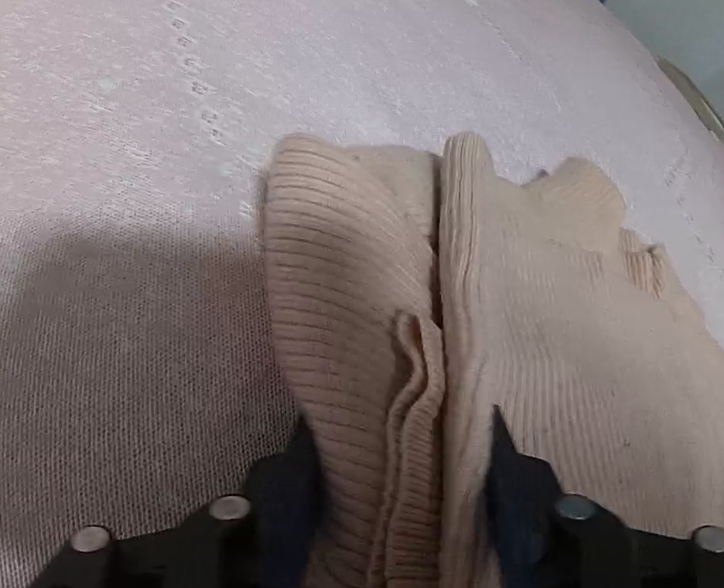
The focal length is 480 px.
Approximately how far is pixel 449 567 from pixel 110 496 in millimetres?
79

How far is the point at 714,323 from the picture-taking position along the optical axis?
1.159 ft

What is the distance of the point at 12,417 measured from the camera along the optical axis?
0.089 m

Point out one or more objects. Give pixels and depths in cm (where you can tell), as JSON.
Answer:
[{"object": "beige ribbed sweater", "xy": [563, 317]}, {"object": "pink bed", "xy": [60, 108], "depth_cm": 13.4}]

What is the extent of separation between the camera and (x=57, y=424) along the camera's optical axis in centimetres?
9.5

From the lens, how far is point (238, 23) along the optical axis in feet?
0.661

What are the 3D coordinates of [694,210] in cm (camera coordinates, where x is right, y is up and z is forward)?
(42.3, 11.0, 50.1)

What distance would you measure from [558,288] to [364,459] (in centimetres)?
13.9

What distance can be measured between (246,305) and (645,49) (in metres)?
1.598

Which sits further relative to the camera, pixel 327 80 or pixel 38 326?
pixel 327 80

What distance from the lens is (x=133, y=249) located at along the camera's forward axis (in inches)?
5.01

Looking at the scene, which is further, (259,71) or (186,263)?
(259,71)

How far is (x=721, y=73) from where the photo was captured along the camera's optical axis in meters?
1.712

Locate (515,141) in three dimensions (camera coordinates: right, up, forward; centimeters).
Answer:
(9.6, 9.7, 28.2)

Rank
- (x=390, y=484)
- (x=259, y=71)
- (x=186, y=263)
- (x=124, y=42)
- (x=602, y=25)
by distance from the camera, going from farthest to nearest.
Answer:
(x=602, y=25) → (x=259, y=71) → (x=124, y=42) → (x=186, y=263) → (x=390, y=484)

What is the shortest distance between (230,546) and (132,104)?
150mm

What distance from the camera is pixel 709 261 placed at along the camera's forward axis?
442mm

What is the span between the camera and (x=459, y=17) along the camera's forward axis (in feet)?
1.180
